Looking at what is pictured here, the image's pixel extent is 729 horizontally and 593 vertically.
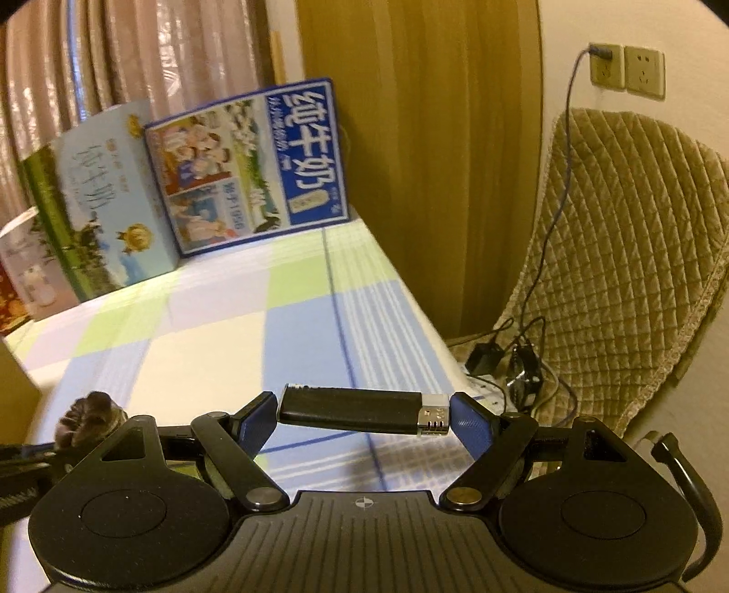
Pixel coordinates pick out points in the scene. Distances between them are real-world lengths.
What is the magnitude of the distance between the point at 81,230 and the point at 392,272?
1.535 ft

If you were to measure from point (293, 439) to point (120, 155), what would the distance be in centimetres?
43.1

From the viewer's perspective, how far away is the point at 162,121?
0.366 metres

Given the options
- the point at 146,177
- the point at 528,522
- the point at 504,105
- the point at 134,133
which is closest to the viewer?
the point at 528,522

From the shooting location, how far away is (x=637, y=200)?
389mm

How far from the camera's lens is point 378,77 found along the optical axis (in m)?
0.480

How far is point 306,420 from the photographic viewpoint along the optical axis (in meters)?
0.138

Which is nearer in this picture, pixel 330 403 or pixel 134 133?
pixel 330 403

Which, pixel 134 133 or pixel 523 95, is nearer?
pixel 134 133

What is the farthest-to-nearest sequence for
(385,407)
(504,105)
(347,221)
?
(504,105) → (347,221) → (385,407)

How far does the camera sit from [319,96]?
0.395 m

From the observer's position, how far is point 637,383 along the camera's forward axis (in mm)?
430

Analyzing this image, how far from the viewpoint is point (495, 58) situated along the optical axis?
1.625 ft

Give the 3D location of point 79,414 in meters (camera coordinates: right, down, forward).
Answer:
(-0.172, 0.060, 0.148)

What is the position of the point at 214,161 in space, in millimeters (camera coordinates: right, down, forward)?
(-213, -222, 422)

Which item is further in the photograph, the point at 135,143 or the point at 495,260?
the point at 495,260

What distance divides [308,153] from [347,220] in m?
0.123

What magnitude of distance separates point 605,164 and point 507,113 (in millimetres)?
246

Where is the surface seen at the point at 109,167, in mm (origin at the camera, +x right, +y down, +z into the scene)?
(-351, -206, 342)

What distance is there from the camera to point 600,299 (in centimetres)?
51.0

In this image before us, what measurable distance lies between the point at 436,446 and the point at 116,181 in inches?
19.81

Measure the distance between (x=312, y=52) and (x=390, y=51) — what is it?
133mm

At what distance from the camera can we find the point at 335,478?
21.0 cm
